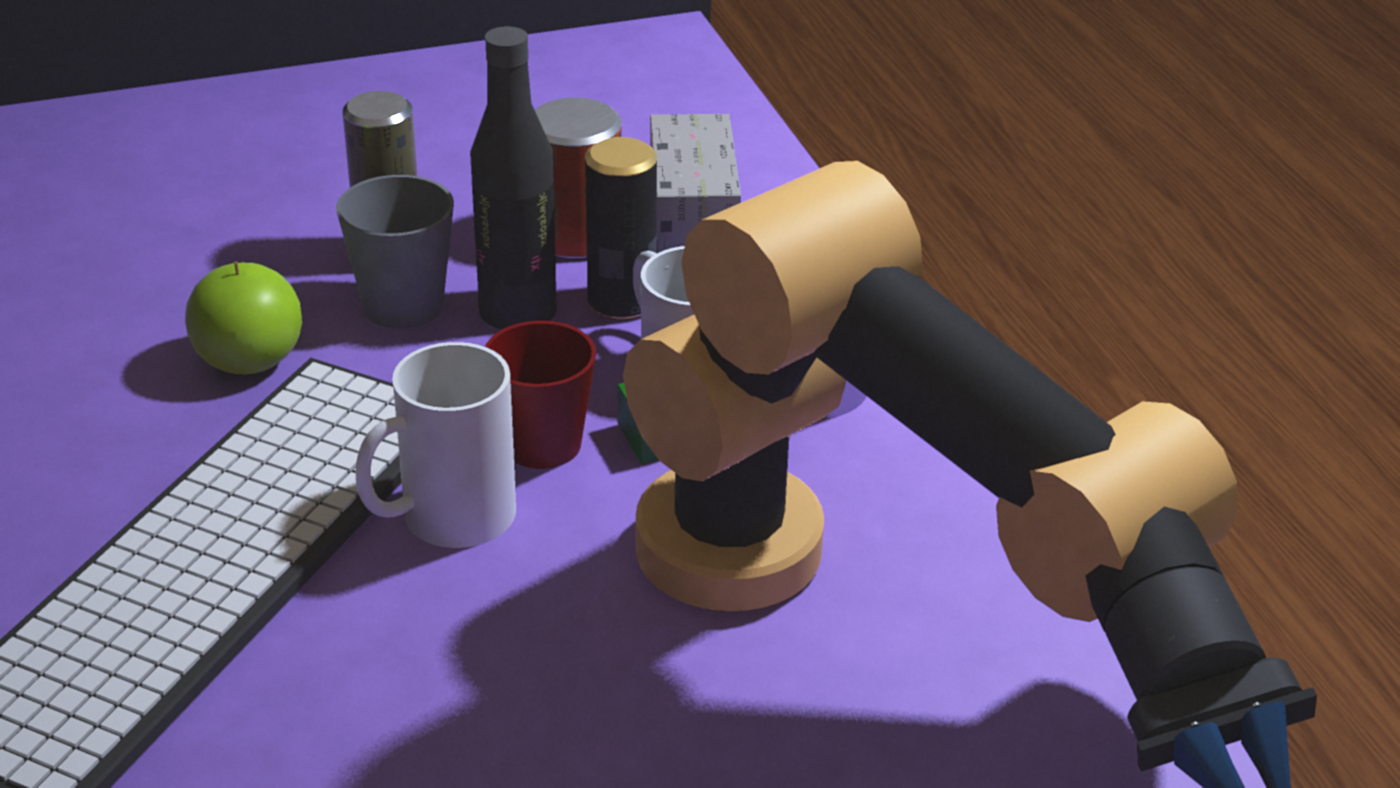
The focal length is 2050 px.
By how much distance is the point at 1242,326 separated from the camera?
2.74 metres

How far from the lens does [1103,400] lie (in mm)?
2605

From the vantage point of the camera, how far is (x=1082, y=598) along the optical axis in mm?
1151

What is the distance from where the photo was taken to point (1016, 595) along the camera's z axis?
1.33m

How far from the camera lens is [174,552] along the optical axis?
4.328 feet

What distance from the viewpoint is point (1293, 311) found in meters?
2.77

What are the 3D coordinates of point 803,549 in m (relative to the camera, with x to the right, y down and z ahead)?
(0.066, 0.099, 1.307)

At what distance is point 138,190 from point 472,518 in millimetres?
549

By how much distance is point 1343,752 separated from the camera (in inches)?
83.47

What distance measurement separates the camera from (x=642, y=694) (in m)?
1.25

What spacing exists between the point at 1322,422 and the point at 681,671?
1538 mm

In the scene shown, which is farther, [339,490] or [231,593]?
[339,490]

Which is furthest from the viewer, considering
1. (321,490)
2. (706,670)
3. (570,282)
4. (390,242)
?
(570,282)

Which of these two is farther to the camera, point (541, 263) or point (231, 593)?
point (541, 263)

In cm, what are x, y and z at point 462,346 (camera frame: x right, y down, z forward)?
(-15.5, -3.1, 134.4)

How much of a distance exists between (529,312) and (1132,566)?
58.8cm

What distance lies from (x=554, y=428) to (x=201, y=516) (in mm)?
240

